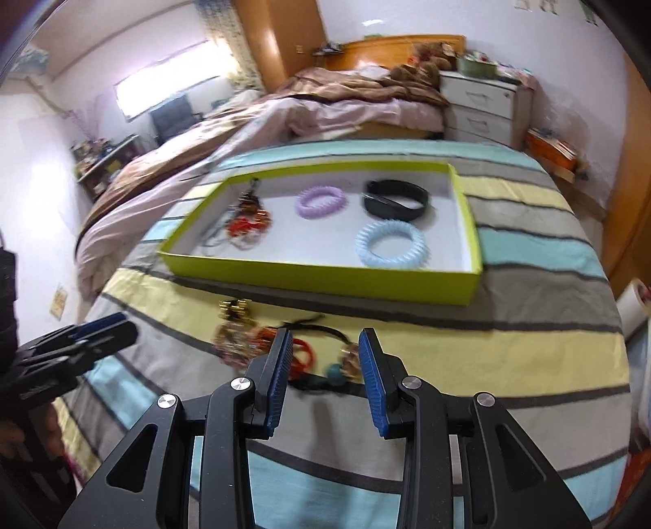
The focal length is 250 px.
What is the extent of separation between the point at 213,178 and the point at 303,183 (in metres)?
0.232

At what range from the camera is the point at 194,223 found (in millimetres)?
261

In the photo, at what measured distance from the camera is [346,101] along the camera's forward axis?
85.5 cm

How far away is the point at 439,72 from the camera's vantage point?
0.815 meters

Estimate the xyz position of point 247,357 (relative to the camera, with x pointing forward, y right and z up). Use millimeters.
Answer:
(152, -50, -55)

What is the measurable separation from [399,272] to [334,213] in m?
0.122

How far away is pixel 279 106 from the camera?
0.687 meters

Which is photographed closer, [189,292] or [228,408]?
[228,408]

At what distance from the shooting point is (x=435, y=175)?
226mm

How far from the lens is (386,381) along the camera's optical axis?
78mm

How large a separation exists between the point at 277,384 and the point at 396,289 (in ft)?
0.324

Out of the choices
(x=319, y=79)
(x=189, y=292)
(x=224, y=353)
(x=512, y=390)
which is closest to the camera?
(x=512, y=390)

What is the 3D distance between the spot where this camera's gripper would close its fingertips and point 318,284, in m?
0.051

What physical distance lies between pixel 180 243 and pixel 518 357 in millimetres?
318

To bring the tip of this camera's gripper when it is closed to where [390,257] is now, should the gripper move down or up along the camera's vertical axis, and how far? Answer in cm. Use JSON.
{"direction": "up", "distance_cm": 4.9}

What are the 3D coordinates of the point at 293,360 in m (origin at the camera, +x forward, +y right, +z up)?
(0.147, -0.018, -0.054)

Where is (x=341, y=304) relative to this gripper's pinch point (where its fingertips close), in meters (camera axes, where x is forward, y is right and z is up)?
(0.043, 0.011, 0.015)

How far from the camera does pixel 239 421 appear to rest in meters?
0.062

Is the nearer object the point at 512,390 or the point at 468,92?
the point at 512,390

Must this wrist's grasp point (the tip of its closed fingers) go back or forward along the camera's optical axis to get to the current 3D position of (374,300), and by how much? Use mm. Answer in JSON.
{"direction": "forward", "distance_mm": 39}

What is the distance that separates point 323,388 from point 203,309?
0.410 feet

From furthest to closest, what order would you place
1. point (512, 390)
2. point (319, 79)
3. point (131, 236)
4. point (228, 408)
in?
point (319, 79), point (131, 236), point (512, 390), point (228, 408)

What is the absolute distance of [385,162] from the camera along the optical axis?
23.8cm

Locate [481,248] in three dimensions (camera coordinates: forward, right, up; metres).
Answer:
(0.177, 0.131, 0.020)

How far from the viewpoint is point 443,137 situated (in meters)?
1.069

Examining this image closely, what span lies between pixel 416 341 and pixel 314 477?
100 millimetres

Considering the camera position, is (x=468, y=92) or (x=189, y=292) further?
(x=468, y=92)
